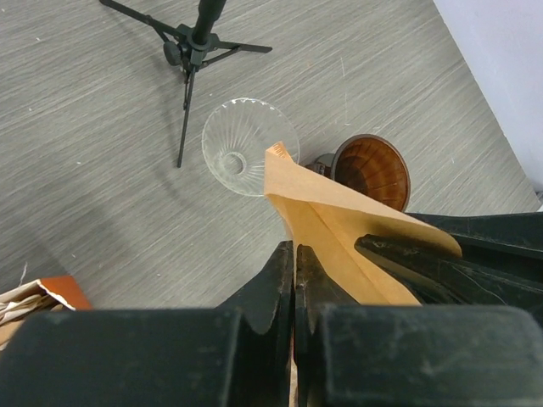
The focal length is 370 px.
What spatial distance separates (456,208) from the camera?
548 millimetres

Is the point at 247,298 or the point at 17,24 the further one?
the point at 17,24

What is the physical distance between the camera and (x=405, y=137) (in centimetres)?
52.5

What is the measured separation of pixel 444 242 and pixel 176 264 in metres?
0.310

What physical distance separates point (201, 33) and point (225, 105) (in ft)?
0.214

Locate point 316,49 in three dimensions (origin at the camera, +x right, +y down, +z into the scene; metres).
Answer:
(0.060, -0.205, 0.485)

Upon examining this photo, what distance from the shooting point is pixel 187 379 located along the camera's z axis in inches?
1.21

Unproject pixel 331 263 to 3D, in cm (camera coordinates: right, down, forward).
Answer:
(2.6, 2.5, 15.4)

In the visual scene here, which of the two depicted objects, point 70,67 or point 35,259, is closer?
point 35,259

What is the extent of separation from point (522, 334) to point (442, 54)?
25.78 inches

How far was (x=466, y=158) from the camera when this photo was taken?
569 mm

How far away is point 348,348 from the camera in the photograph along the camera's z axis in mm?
32

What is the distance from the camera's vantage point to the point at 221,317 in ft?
0.115

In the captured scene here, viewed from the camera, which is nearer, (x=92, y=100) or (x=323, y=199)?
(x=323, y=199)

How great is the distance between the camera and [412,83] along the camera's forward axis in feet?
1.782

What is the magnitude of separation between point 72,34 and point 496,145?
24.83 inches

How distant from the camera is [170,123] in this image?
15.91 inches
